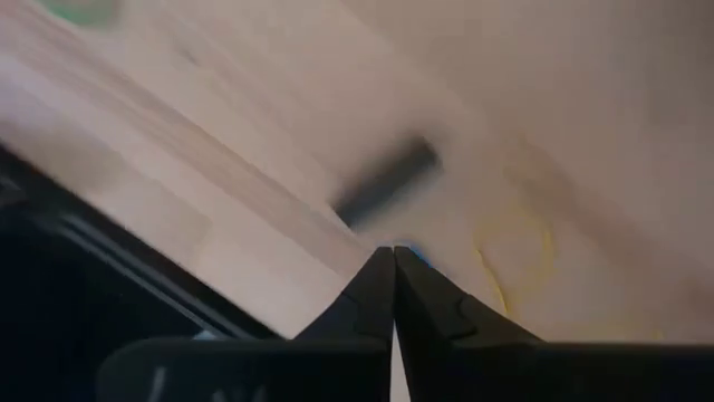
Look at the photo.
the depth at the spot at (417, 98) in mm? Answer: Its depth is about 170 mm.
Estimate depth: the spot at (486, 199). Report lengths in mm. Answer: Close to 181 mm.
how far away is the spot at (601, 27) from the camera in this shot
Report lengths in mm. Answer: 147 mm or so.
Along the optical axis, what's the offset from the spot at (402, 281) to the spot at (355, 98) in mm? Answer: by 90 mm
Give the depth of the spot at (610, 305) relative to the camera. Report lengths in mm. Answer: Around 189 mm.
